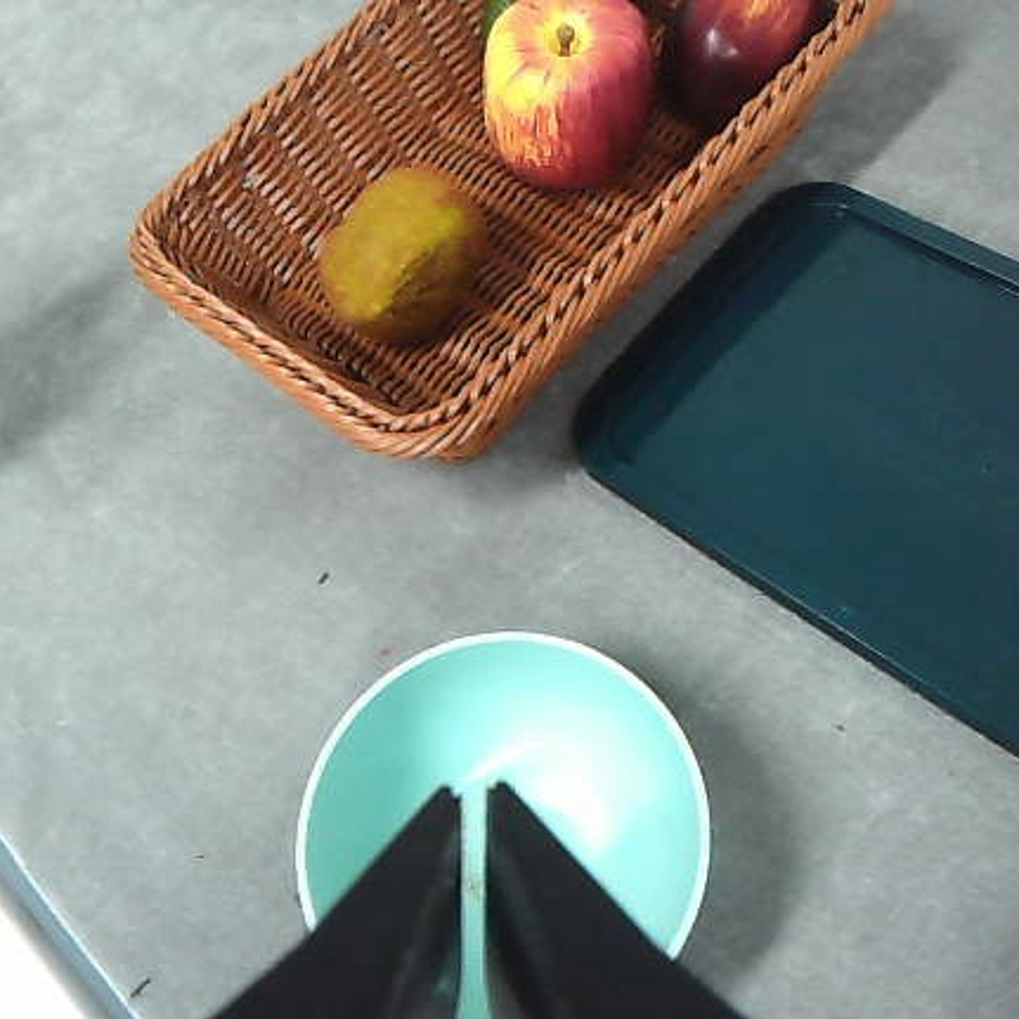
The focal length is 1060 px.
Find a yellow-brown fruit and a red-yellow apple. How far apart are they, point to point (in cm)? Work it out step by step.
Yellow-brown fruit: pixel (405, 251), depth ≈ 40.8 cm
Red-yellow apple: pixel (568, 91), depth ≈ 40.8 cm
Difference across the image ≈ 8.7 cm
Depth difference = 40.8 - 40.8 = 0.0 cm
Straight-line distance = √(difference across the image² + depth difference²) = √(8.7² + 0.0²) = 8.7 cm
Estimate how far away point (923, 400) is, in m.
0.391
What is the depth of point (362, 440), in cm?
37.0
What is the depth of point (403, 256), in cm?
40.8
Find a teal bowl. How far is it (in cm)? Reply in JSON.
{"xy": [615, 736], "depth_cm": 34.8}
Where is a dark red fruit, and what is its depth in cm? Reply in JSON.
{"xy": [734, 43], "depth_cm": 41.4}
